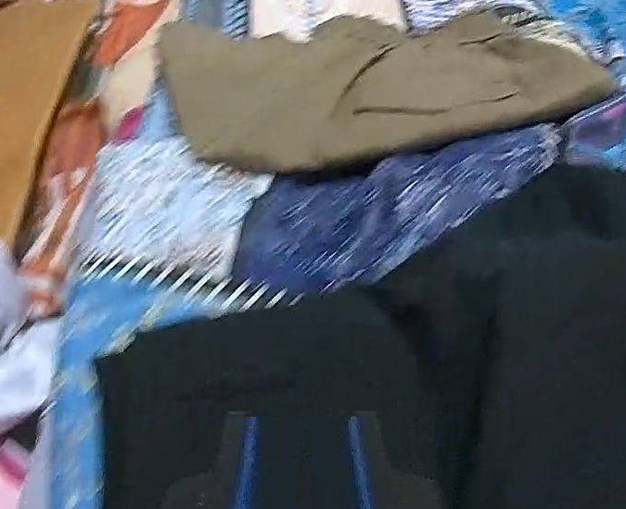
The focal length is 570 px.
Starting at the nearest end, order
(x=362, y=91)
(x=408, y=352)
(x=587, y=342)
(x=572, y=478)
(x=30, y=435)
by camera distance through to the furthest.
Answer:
(x=572, y=478) → (x=587, y=342) → (x=408, y=352) → (x=30, y=435) → (x=362, y=91)

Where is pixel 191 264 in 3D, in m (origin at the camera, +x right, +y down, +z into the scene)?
(-0.066, 0.005, 0.305)

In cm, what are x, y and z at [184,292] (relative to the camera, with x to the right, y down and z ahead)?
(-6.9, 2.0, 29.9)

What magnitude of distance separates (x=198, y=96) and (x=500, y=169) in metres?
0.222

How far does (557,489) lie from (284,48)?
0.402 m

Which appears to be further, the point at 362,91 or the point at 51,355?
the point at 362,91

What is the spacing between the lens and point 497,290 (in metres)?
0.232

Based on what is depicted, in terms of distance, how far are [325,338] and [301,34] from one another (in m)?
0.393

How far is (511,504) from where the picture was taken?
0.571ft

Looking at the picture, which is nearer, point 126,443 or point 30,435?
point 126,443

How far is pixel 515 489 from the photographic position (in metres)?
0.178

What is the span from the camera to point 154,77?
45.0 cm

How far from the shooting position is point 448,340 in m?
0.230

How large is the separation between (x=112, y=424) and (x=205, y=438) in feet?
0.139

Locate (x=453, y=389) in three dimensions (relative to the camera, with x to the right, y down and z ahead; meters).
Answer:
(0.056, 0.053, 0.215)

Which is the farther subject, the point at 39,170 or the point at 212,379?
the point at 39,170

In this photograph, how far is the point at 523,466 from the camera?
183 millimetres

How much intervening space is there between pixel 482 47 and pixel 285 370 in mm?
359

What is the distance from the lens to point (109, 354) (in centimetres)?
24.8

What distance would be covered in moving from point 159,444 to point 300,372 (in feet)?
0.220

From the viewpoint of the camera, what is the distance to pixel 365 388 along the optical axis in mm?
227

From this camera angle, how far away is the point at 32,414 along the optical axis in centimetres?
34.4

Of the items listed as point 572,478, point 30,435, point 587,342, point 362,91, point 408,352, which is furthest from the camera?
point 362,91
